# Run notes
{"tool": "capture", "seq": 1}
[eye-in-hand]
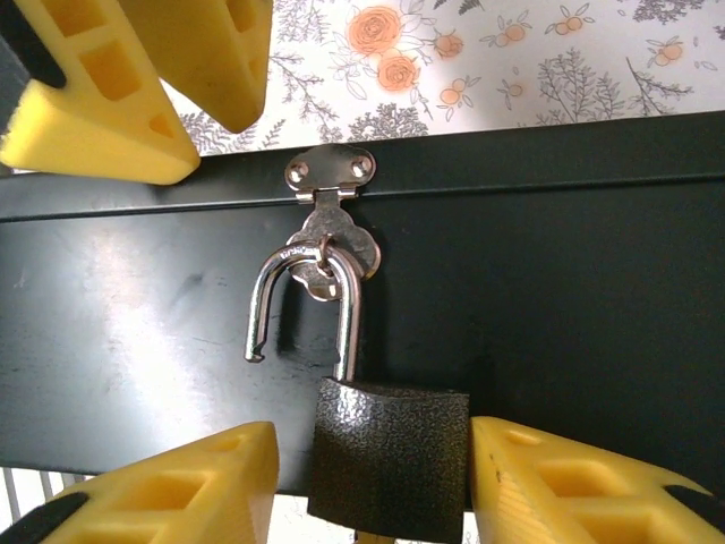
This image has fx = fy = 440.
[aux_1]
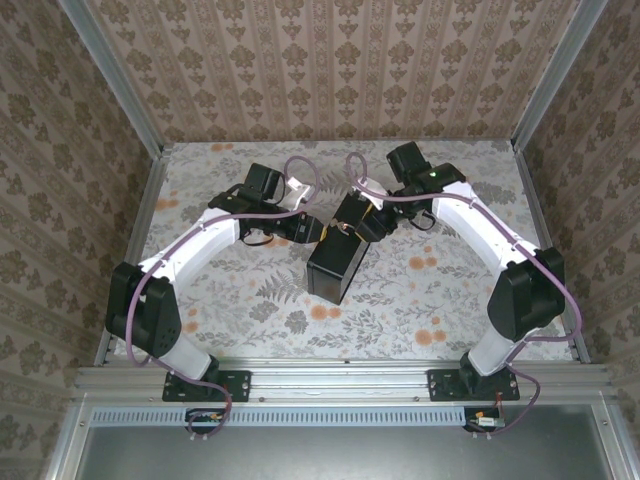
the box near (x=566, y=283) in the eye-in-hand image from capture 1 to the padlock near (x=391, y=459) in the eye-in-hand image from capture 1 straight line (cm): 5.2
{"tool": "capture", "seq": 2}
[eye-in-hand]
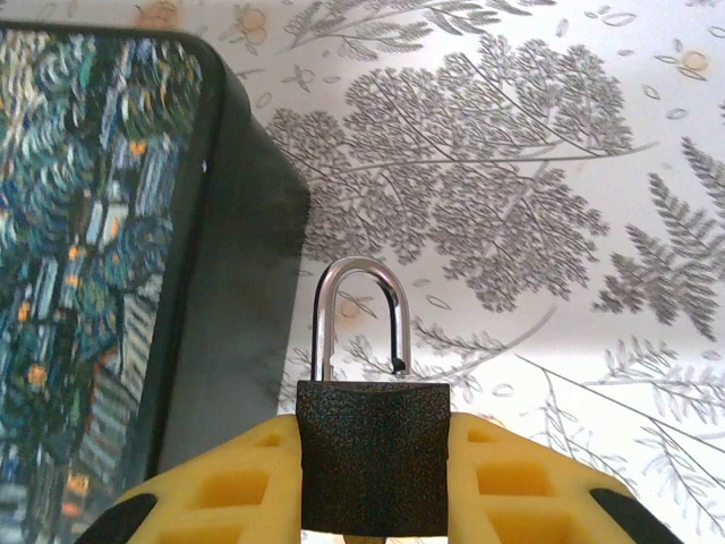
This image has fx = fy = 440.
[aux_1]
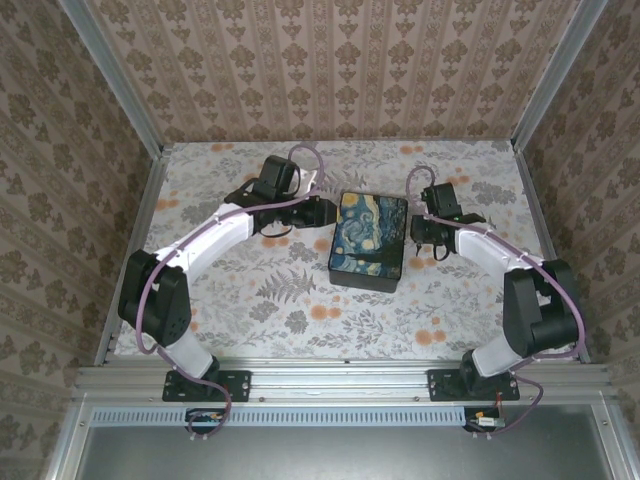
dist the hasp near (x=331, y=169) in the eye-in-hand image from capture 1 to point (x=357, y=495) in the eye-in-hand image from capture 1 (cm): 7.1
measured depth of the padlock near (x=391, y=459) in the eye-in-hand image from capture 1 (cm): 8.1
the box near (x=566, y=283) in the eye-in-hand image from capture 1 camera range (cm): 9.4
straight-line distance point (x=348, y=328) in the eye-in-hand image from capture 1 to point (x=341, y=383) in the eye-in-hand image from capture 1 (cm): 1.2
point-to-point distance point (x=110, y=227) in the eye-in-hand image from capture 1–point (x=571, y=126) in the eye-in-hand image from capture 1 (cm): 12.1
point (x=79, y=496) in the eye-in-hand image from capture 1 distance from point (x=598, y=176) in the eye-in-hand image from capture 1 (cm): 11.1
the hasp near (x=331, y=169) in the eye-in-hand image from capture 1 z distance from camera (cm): 10.7
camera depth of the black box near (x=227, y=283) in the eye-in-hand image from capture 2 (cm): 10.6
